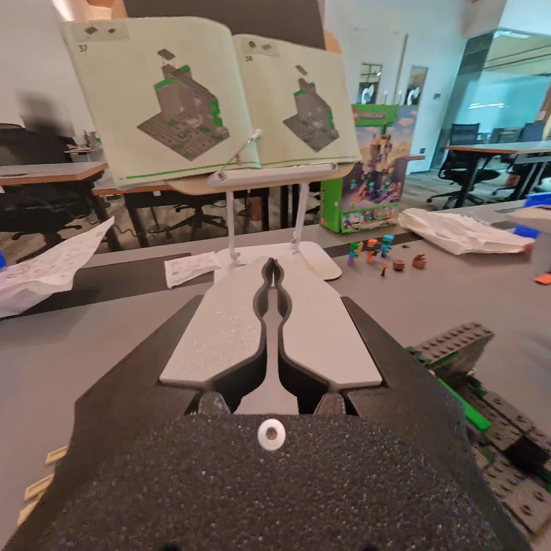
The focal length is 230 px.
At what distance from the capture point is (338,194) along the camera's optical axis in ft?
1.775

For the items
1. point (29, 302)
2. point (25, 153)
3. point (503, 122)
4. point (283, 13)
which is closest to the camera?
point (29, 302)

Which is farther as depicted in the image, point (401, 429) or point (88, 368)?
point (88, 368)

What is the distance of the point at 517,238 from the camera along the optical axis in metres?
0.468

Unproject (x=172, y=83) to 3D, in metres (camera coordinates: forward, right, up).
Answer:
(0.279, -0.125, 0.232)

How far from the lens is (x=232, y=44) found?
1.007 ft

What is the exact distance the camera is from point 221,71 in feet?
0.970

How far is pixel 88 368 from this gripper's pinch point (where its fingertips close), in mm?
259

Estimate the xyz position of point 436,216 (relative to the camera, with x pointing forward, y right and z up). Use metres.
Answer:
(0.547, 0.380, 0.140)

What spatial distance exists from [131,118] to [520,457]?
0.485 m

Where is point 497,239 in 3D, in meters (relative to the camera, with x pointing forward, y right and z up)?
(0.455, 0.437, 0.070)

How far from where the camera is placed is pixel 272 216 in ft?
9.781

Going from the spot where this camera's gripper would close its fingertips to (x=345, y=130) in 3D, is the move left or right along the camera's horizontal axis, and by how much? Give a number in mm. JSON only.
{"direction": "right", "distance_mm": 121}

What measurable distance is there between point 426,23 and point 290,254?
20.577 ft

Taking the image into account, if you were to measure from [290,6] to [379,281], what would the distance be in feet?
1.459

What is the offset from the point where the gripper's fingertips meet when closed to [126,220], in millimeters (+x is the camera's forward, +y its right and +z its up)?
(2810, -1904, 689)

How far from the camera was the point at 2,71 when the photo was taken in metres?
2.845

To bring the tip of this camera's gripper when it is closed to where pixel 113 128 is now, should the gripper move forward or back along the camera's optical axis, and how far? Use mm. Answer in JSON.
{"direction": "forward", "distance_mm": 125}

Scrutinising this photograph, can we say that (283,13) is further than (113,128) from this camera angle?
Yes

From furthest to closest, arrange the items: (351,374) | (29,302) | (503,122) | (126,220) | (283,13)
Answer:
(503,122)
(126,220)
(283,13)
(29,302)
(351,374)

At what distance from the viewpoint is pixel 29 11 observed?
2.734m

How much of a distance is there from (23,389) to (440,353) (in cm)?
38.9

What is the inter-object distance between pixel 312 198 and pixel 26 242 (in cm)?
355.8

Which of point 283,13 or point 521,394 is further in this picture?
point 283,13

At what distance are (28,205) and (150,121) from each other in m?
2.017

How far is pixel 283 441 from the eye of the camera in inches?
1.92

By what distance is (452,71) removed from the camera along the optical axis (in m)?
4.607
